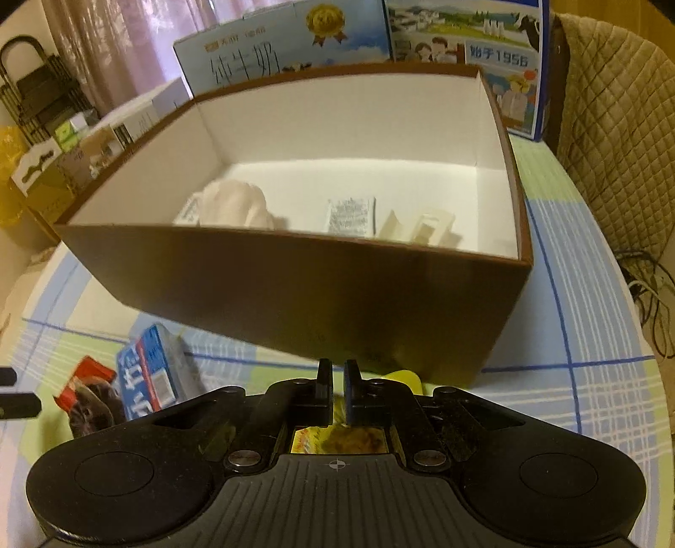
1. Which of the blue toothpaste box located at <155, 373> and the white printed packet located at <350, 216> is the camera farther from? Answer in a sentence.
Out of the blue toothpaste box located at <155, 373> and the white printed packet located at <350, 216>, the one further from the camera is the white printed packet.
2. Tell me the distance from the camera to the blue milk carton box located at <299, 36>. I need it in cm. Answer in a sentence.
Measured from the camera, the blue milk carton box located at <299, 36> is 29 centimetres away.
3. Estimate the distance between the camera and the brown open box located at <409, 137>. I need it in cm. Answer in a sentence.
From where the picture was taken, the brown open box located at <409, 137> is about 30 centimetres away.
